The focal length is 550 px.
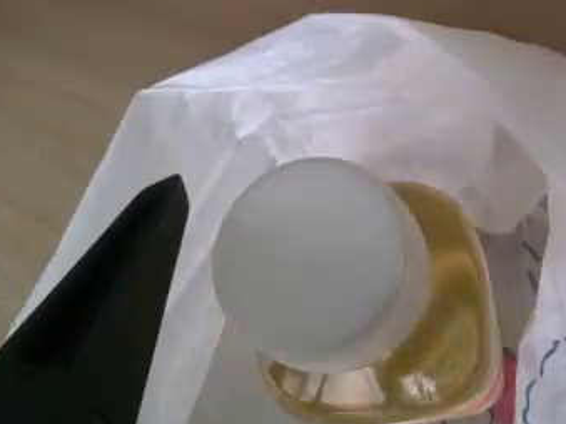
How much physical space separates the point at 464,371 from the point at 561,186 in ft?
0.21

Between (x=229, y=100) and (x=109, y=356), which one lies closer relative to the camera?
(x=109, y=356)

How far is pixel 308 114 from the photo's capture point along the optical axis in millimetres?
213

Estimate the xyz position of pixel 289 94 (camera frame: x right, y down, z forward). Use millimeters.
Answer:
(3, -44, 203)

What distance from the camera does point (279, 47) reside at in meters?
0.18

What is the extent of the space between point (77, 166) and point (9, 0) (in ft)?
0.67

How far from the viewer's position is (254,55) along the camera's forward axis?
0.622 feet

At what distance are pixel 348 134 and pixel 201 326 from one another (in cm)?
10.8

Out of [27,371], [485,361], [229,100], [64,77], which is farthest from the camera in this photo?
[64,77]

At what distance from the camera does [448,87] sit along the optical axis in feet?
0.56

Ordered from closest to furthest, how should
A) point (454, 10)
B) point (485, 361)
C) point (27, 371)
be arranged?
point (27, 371) → point (485, 361) → point (454, 10)

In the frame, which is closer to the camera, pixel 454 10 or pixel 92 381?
pixel 92 381

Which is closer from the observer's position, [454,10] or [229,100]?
[229,100]

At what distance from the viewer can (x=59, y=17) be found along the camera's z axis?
451 mm

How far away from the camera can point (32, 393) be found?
0.07 meters

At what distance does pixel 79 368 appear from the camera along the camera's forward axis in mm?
78

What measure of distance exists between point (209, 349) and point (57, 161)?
19.5cm

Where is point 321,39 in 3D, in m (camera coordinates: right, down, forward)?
(0.013, -0.055, 0.174)

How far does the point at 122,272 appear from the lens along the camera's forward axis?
9.3 cm

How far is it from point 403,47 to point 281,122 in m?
0.07

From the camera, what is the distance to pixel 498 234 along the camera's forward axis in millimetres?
234

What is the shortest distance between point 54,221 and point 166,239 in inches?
11.01

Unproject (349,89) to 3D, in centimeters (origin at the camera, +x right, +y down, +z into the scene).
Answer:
(2.4, -4.3, 19.0)
